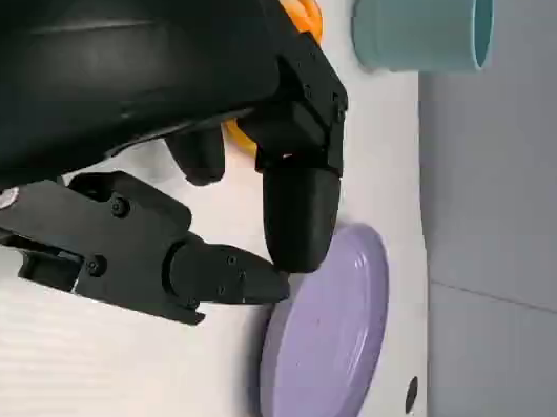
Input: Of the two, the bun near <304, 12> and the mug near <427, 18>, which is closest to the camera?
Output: bun
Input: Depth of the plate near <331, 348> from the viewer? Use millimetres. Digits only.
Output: 368
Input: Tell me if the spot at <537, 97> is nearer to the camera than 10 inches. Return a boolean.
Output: False
